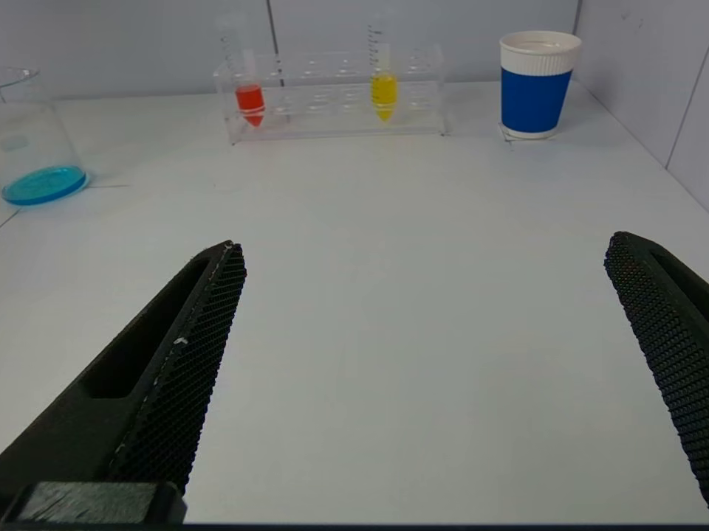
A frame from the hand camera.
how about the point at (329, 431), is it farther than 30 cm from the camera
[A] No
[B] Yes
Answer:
[A] No
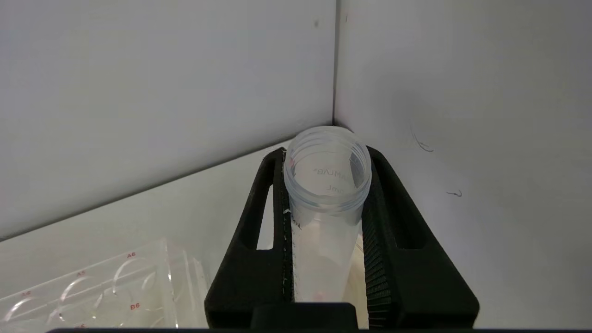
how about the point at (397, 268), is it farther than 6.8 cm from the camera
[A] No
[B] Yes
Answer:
[B] Yes
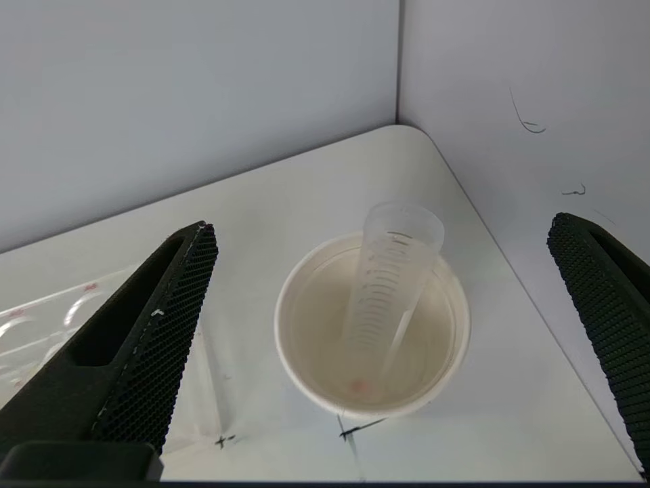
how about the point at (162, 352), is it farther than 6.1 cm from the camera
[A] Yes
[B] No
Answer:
[A] Yes
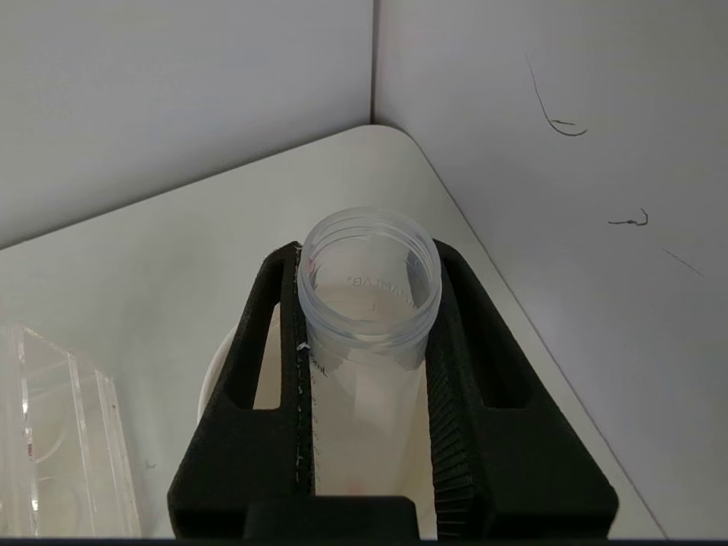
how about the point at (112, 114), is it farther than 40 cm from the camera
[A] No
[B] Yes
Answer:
[A] No
